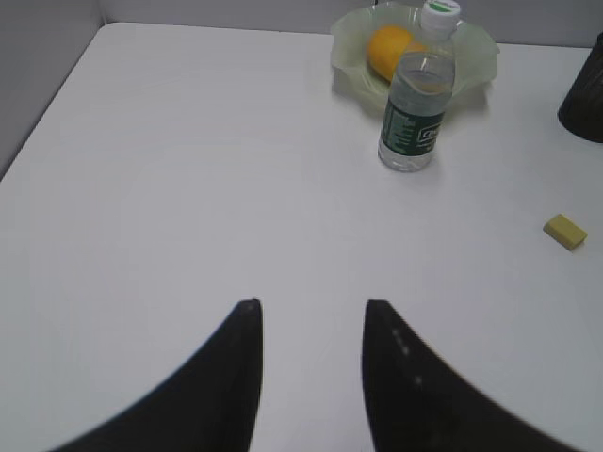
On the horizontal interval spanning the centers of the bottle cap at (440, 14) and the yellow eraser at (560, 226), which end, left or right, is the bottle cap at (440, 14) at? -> Left.
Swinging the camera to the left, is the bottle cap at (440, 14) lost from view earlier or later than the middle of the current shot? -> Earlier.
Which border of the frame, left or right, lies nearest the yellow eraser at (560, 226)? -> Right.
